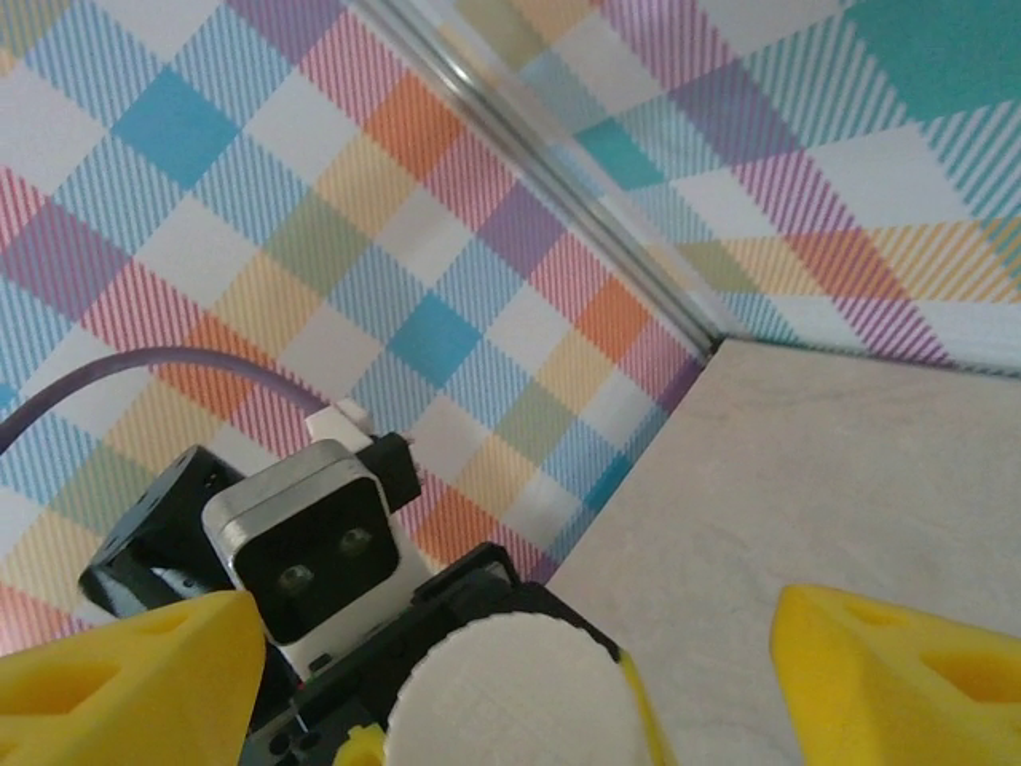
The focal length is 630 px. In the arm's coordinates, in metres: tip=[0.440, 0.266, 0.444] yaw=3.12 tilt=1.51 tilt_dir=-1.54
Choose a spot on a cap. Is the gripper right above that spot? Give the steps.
Cap: pixel (511, 702)
Spot straight below the gripper: (592, 677)
Offset right in the picture ≈ -0.012 m
Offset up in the picture ≈ -0.001 m
Picture right, in the arm's axes = (cos(yaw), sin(yaw)) = (cos(3.12), sin(3.12)) = (-1.000, 0.022)
Picture up, in the arm's axes = (-sin(yaw), cos(yaw)) = (-0.022, -1.000)
Move = offset right * picture right + offset up * picture up = -0.012 * (-1.000, 0.022) + (-0.001) * (-0.022, -1.000) = (0.012, 0.001) m
Goal = tip + move = (0.440, 0.266) + (0.012, 0.001) = (0.452, 0.267) m
Distance to move = sqrt(0.012^2 + 0.001^2) = 0.012 m
Lined up (within 0.02 m)? 0.012 < 0.02, so yes
